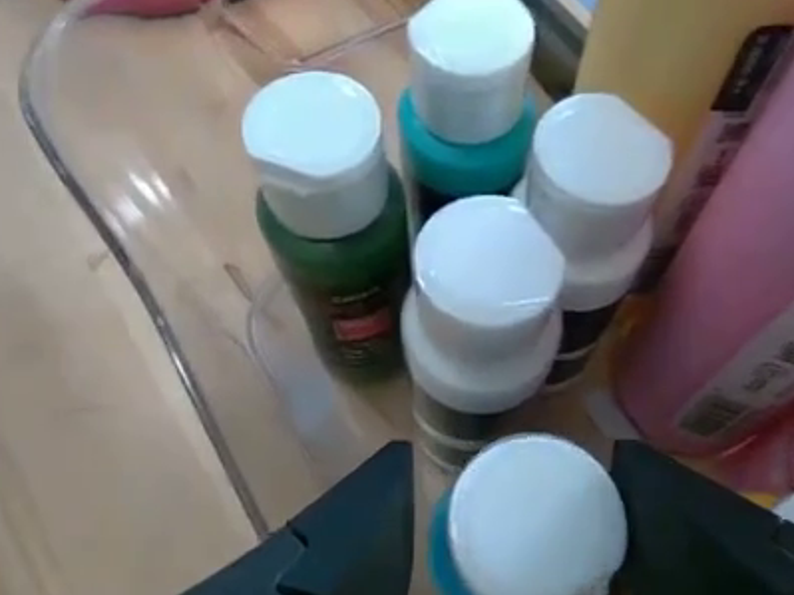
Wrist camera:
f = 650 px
Question: Hauling the white cap near (313, 114) over to the yellow bottle near (689, 52), which side of the white cap near (313, 114) is the trailing side, right or left?
Answer: left

Question: If the robot exchanged the positions of the yellow bottle near (689, 52) and the white cap near (313, 114), would the yellow bottle near (689, 52) appear on the left or right of the white cap near (313, 114)?
Answer: left

